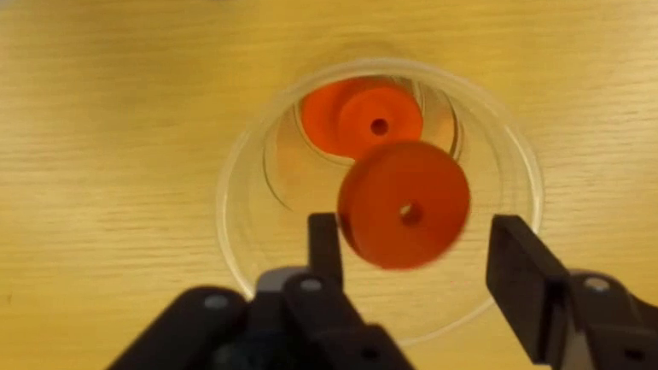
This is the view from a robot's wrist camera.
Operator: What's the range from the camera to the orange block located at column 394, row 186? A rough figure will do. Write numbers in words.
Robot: seven inches
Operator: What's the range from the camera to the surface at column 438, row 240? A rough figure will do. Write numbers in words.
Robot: seven inches
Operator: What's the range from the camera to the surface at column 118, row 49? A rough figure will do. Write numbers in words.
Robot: eleven inches
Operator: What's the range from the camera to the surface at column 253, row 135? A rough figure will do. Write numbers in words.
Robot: eleven inches
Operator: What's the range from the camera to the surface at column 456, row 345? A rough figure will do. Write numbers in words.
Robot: fourteen inches
